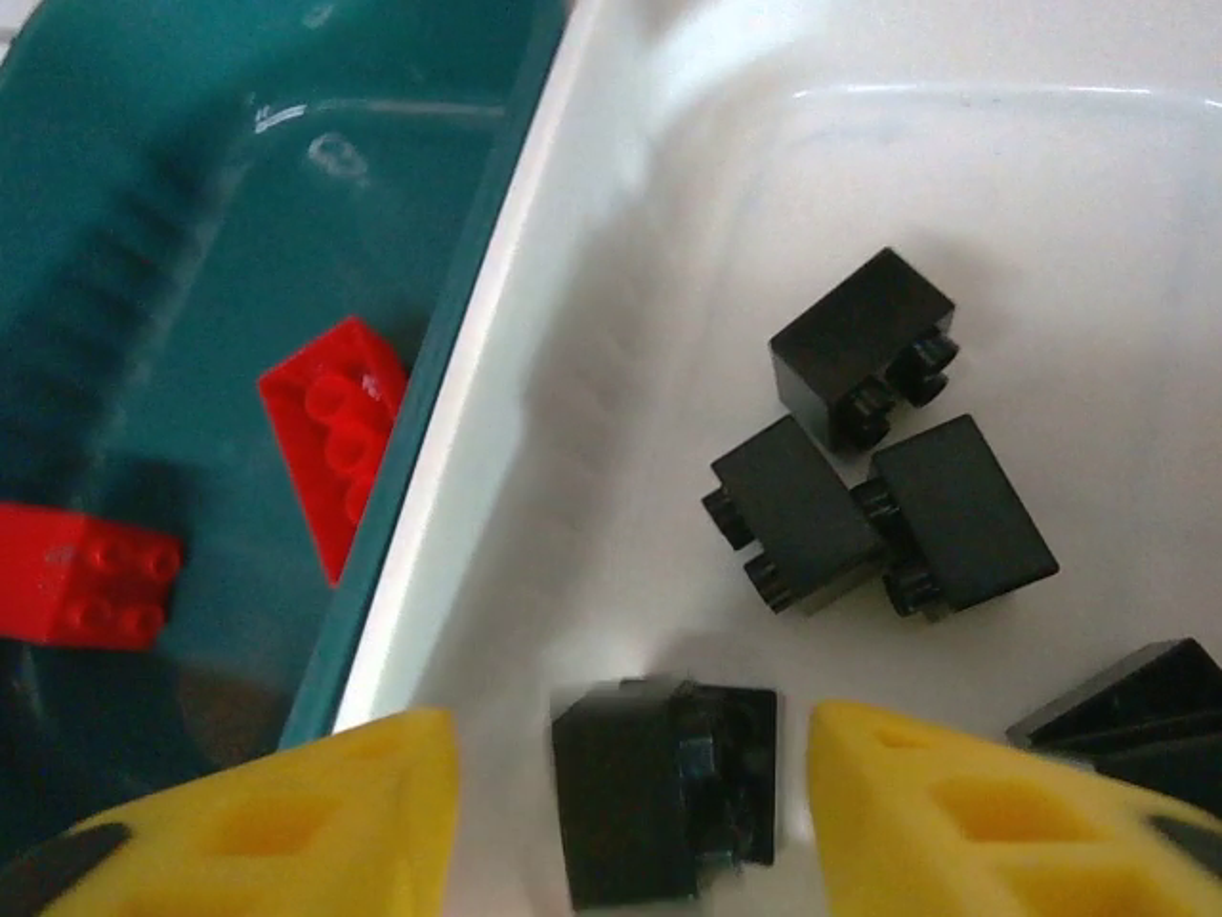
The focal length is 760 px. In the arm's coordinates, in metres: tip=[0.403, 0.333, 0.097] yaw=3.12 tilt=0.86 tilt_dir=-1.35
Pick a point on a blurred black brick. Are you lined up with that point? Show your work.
Blurred black brick: pixel (665, 788)
Spot straight below the gripper: (695, 748)
Offset right in the picture: about -0.004 m
Offset up in the picture: about -0.006 m
Picture right, in the arm's axes = (cos(yaw), sin(yaw)) = (cos(3.12), sin(3.12)) = (-1.000, 0.022)
Picture up, in the arm's axes = (-sin(yaw), cos(yaw)) = (-0.022, -1.000)
Move = offset right * picture right + offset up * picture up = -0.004 * (-1.000, 0.022) + (-0.006) * (-0.022, -1.000) = (0.004, 0.006) m
Goal = tip + move = (0.403, 0.333) + (0.004, 0.006) = (0.407, 0.339) m
Distance to move = sqrt(0.004^2 + 0.006^2) = 0.007 m
Lined up (within 0.02 m)? 0.007 < 0.02, so yes
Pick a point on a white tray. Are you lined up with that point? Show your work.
White tray: pixel (631, 381)
Spot straight below the gripper: (695, 748)
Offset right in the picture: about -0.015 m
Offset up in the picture: about 0.085 m
Picture right, in the arm's axes = (cos(yaw), sin(yaw)) = (cos(3.12), sin(3.12)) = (-1.000, 0.022)
Picture up, in the arm's axes = (-sin(yaw), cos(yaw)) = (-0.022, -1.000)
Move = offset right * picture right + offset up * picture up = -0.015 * (-1.000, 0.022) + 0.085 * (-0.022, -1.000) = (0.013, -0.085) m
Goal = tip + move = (0.403, 0.333) + (0.013, -0.085) = (0.416, 0.248) m
Distance to move = sqrt(0.013^2 + (-0.085)^2) = 0.086 m
Lined up (within 0.02 m)? 0.086 >= 0.02, so no
